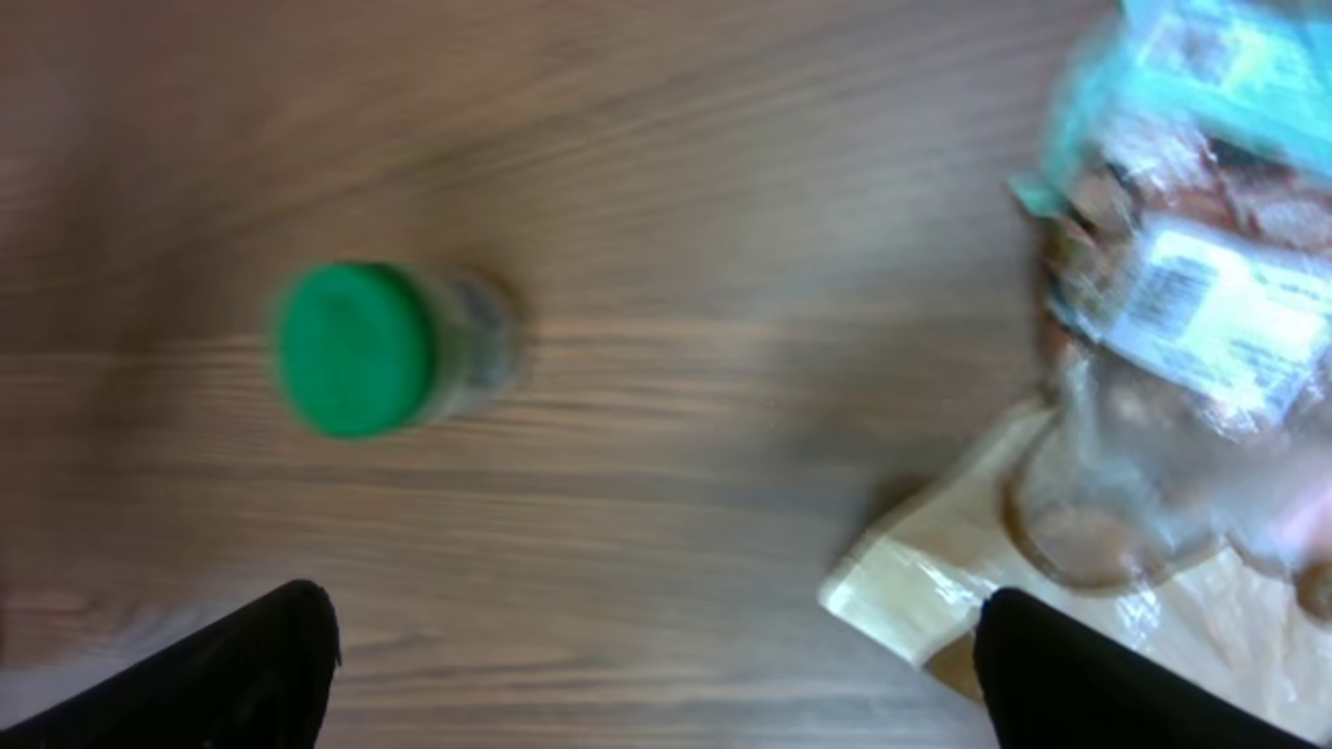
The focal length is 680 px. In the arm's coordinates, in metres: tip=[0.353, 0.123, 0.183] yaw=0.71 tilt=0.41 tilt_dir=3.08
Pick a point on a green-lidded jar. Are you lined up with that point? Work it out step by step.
Green-lidded jar: at (396, 336)
Where the gripper would land: (801, 390)
Error right in the image ≈ -0.132 m
Error up in the image ≈ 0.025 m
Image right, in the arm's axes = (cos(yaw), sin(yaw)) = (cos(0.71), sin(0.71)) = (0.758, 0.652)
Image up, in the arm's axes = (-sin(yaw), cos(yaw)) = (-0.652, 0.758)
Move = error right × image right + error up × image up = -0.132 × (0.758, 0.652) + 0.025 × (-0.652, 0.758) = (-0.116, -0.067) m
New position = tip + move = (0.353, 0.123) + (-0.116, -0.067) = (0.237, 0.056) m
Distance to move = √((-0.116)² + (-0.067)²) = 0.134 m
Lined up (within 0.02 m)? 0.134 ≥ 0.02, so no
